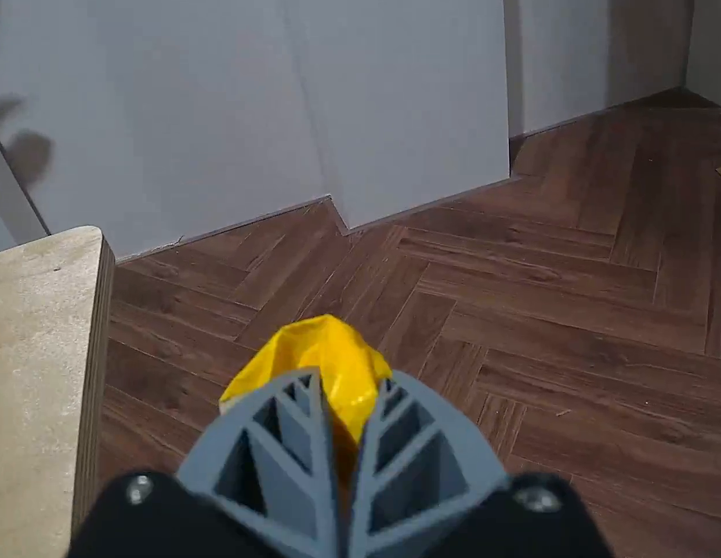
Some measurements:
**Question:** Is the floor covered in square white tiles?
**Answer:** No, it's brown wood-look planks laid in a herringbone-style pattern.

**Question:** Depth-wise, the brown wood floor located at (667,329) or the surface at (671,185): which comes first? Answer in a sentence.
**Answer:** The nearer one is the brown wood floor located at (667,329).

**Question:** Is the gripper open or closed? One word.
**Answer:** Closed

**Question:** Camera-to-surface at (698,323) range? Answer in a sentence.
**Answer:** The depth is 109.1 centimetres.

**Question:** Guess how far the surface at (105,321) is from the lens. Answer in a sentence.
**Answer:** It's about 27.2 centimetres away.

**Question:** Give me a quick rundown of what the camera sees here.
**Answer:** Two grey ribbed gripper fingers at the bottom are pinching something yellow and crinkly. Behind them is a brown plank floor running up to pale walls with a stepped corner. The edge of a light plywood board or tabletop shows on the left.

**Question:** From the camera, how far is the surface at (365,62)? Tell me briefly.
**Answer:** 127.0 centimetres.

